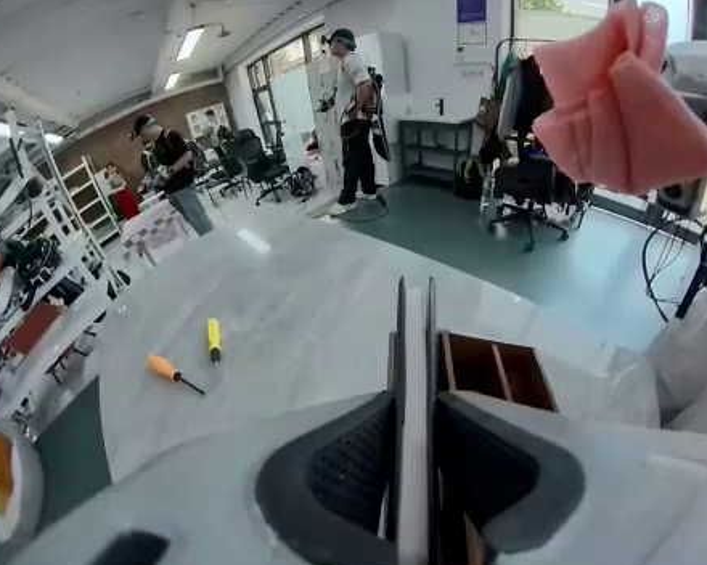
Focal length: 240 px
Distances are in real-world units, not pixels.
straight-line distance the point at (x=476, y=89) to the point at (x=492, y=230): 153.5 cm
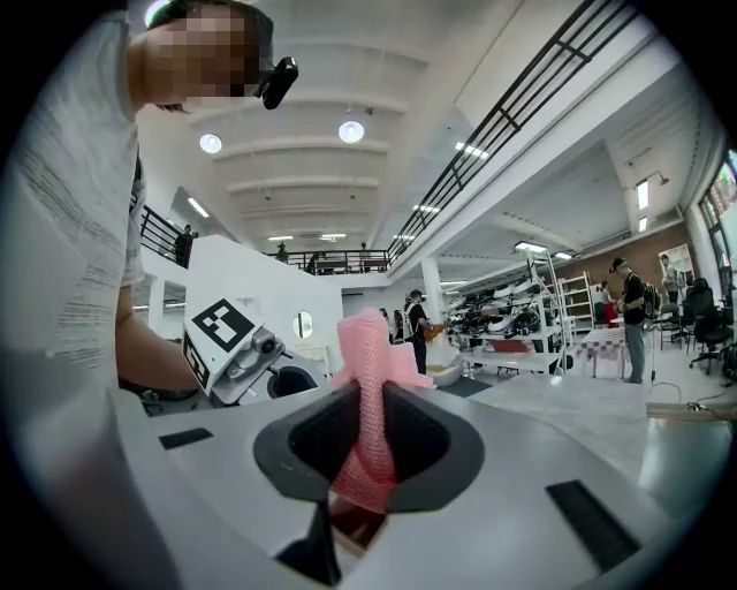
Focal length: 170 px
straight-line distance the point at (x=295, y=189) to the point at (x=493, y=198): 630.0 cm
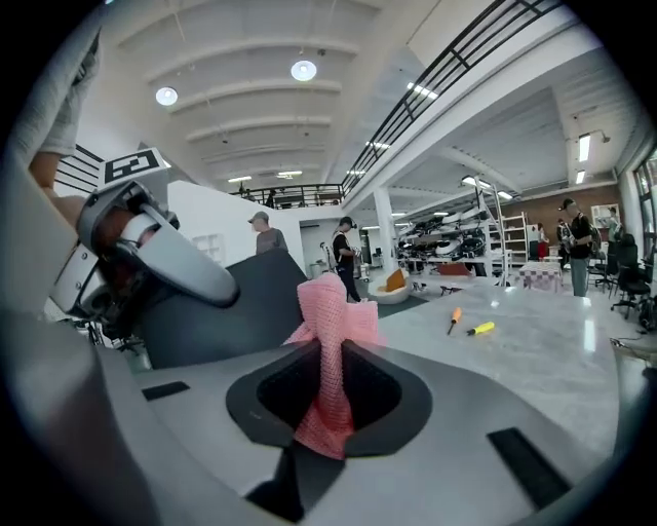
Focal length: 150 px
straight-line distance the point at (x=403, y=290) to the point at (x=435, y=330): 236.6 cm
